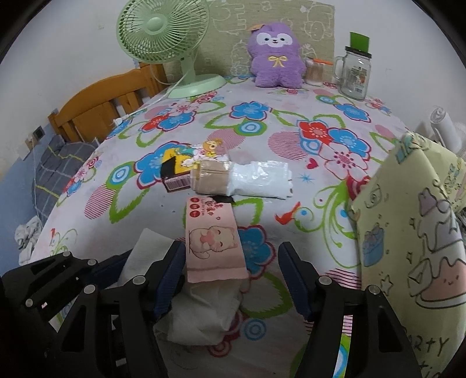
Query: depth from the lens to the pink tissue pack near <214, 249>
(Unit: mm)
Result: 122 millimetres
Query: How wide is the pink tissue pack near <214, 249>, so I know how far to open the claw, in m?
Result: 0.040 metres
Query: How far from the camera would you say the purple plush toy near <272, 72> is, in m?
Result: 0.339 metres
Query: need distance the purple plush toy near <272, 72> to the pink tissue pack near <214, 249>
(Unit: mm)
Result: 414 millimetres
